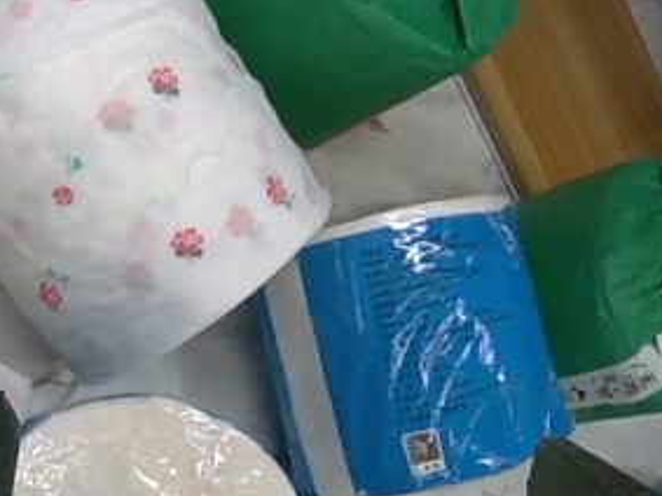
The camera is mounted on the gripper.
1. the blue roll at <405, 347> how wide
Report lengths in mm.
My estimate is 104 mm.
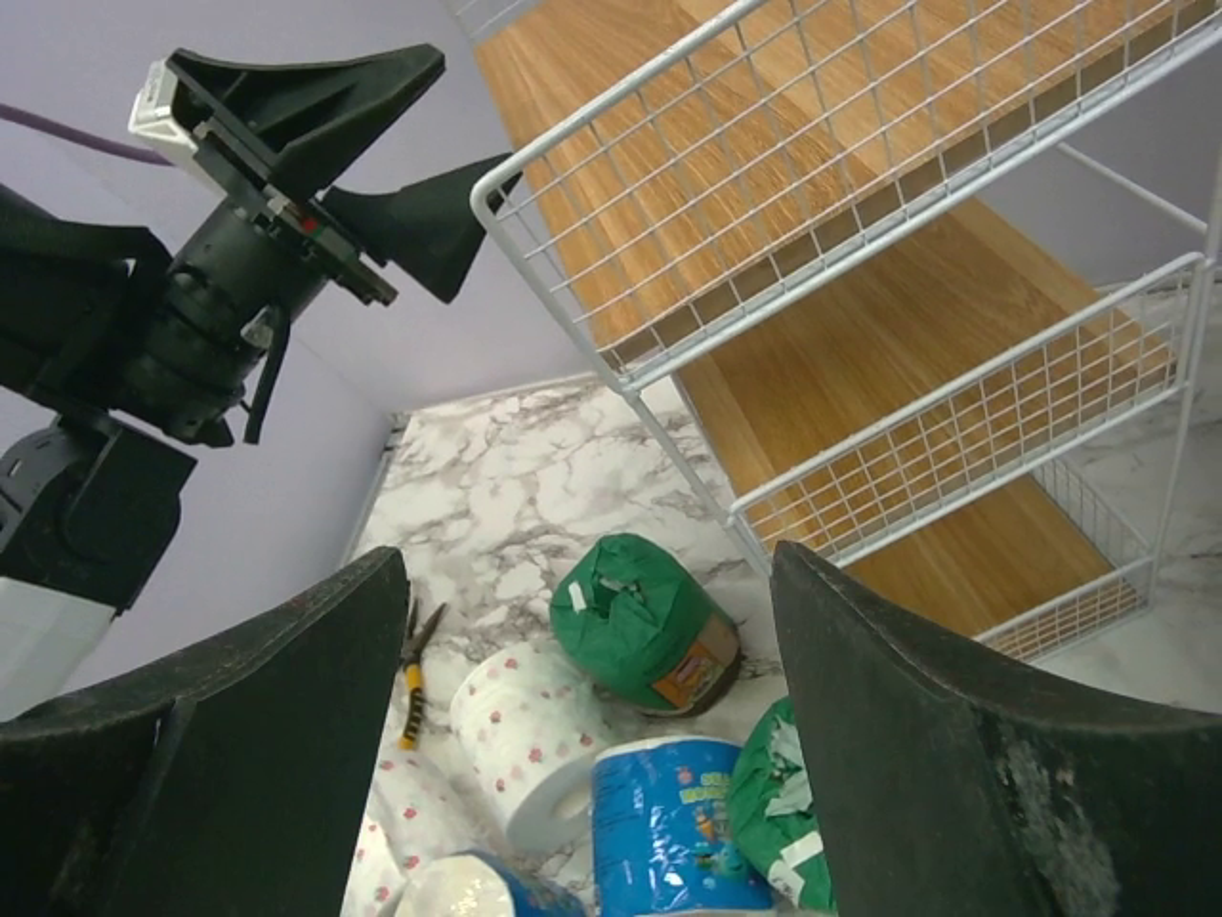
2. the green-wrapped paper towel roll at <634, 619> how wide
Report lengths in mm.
My estimate is 97 mm.
